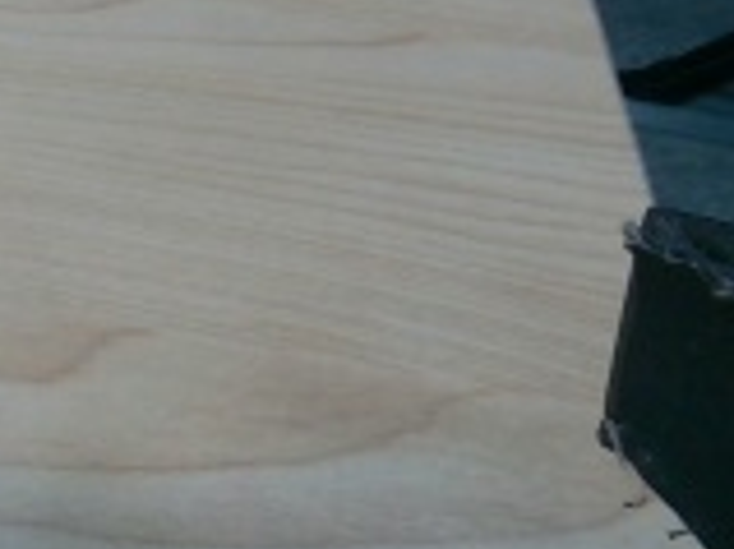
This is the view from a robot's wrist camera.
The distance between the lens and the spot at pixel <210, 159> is 18.6 cm.
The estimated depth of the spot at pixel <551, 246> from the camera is 19.0 cm.
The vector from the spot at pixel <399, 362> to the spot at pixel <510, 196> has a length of 4.9 cm.
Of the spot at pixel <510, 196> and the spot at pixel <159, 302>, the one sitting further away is the spot at pixel <510, 196>.
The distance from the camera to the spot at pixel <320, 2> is 23.1 cm.
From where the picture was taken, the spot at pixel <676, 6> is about 143.2 cm away.
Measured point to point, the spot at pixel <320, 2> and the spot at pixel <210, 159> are 6.3 cm apart.
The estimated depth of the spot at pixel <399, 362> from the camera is 16.3 cm.
